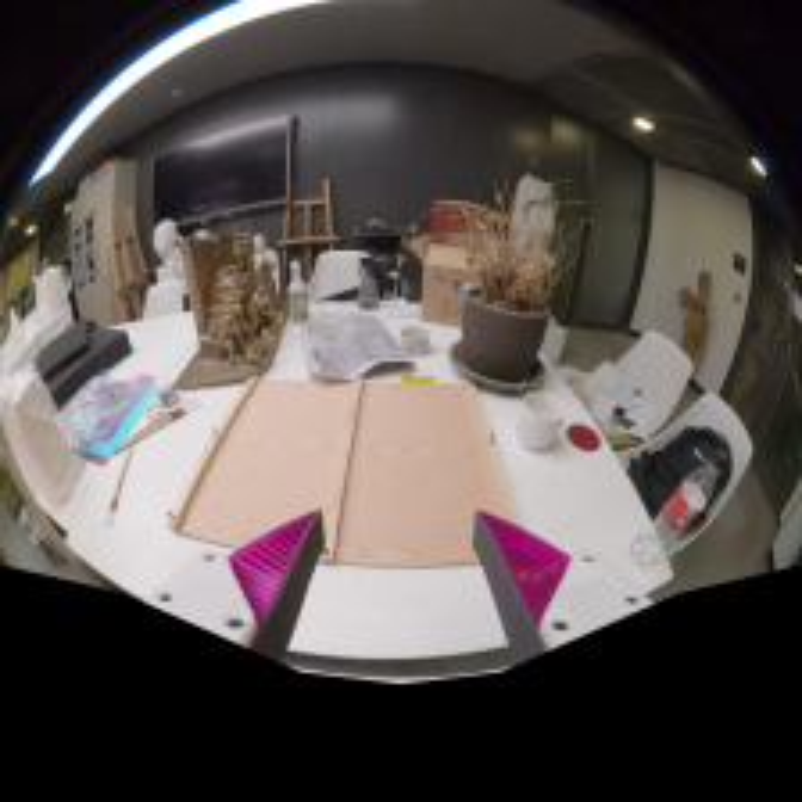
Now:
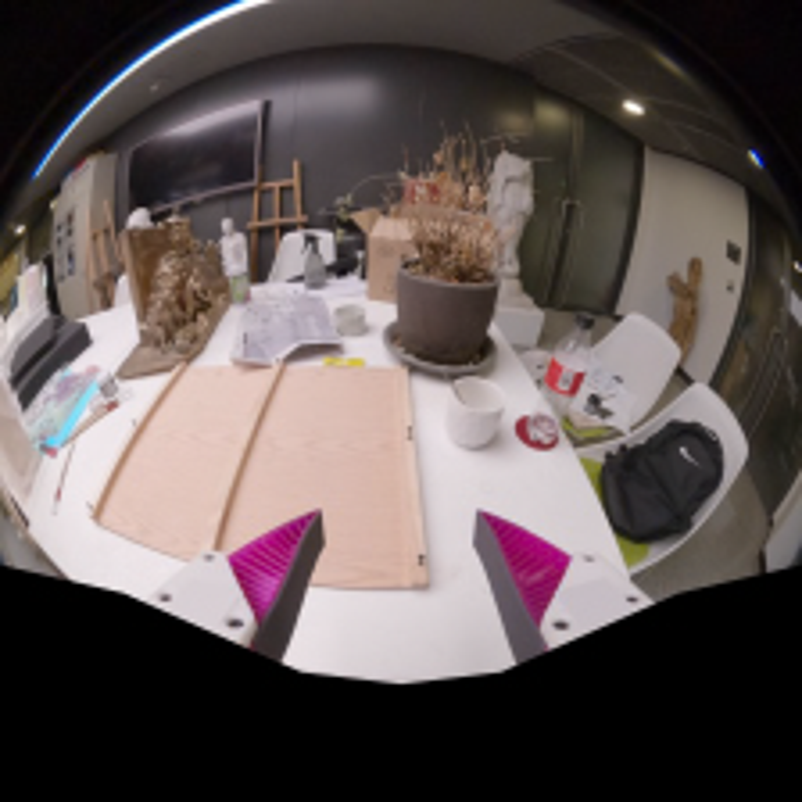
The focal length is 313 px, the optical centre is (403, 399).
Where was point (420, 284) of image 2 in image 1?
[488, 313]
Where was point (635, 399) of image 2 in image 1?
[653, 410]
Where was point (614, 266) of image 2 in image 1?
[628, 283]
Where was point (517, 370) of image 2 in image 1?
[561, 386]
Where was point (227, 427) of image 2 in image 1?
[322, 436]
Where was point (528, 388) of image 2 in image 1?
[572, 402]
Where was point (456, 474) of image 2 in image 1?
[530, 471]
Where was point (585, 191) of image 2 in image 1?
[600, 210]
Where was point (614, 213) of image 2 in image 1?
[627, 230]
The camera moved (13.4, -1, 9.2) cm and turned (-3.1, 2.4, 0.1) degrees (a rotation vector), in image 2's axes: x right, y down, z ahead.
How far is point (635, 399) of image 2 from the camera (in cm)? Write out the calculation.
Same point in image 1: (653, 410)
Lens distortion: too large to triangulate
Depth ≈ 105.9 cm
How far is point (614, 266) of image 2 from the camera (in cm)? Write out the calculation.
Same point in image 1: (628, 283)
Lens distortion: too large to triangulate
Depth ≈ 287.2 cm
